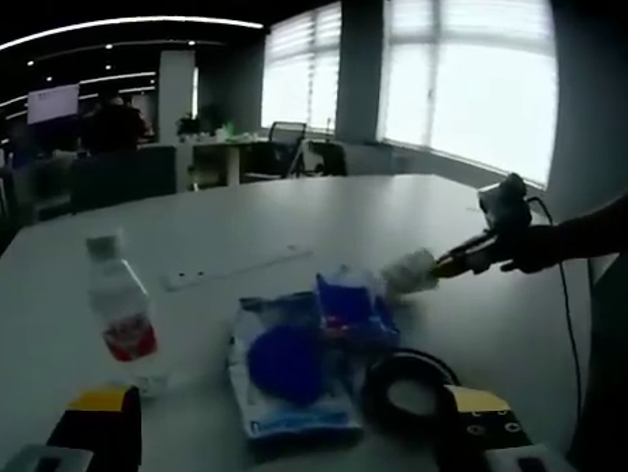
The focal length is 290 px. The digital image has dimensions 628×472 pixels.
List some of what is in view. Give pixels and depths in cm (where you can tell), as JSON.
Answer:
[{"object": "flat blue packet", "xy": [288, 372], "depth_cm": 28.2}, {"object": "water bottle", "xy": [123, 308]}, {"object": "coiled black cable", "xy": [404, 385]}, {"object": "cup", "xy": [411, 276], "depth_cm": 41.9}, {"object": "tissue pack", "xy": [352, 301], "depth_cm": 34.7}]

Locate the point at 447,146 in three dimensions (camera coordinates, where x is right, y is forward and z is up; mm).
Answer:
(1161, 2242, 789)

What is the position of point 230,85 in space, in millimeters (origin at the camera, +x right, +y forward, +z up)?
(-1475, 4585, 2750)

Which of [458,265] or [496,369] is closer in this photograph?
[496,369]

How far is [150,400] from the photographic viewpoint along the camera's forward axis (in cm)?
23.7

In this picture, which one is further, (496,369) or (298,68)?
(298,68)

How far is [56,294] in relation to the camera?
37.5cm

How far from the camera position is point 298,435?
208 millimetres

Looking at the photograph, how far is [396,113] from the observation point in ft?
8.55

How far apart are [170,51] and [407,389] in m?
5.83

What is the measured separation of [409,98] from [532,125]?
3.943 ft

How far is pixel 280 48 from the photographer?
3672 millimetres

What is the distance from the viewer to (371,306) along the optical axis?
335mm

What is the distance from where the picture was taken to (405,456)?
201 mm

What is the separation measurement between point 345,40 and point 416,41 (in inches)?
33.75

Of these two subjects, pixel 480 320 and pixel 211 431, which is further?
pixel 480 320

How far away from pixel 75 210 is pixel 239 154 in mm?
2578

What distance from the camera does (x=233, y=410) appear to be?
24.5 cm
